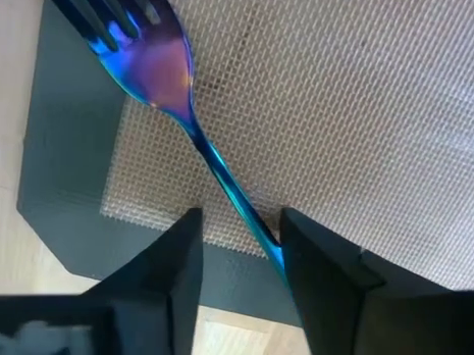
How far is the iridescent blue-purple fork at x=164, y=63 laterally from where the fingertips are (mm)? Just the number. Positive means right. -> -25
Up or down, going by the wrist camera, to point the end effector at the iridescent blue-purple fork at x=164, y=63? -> up
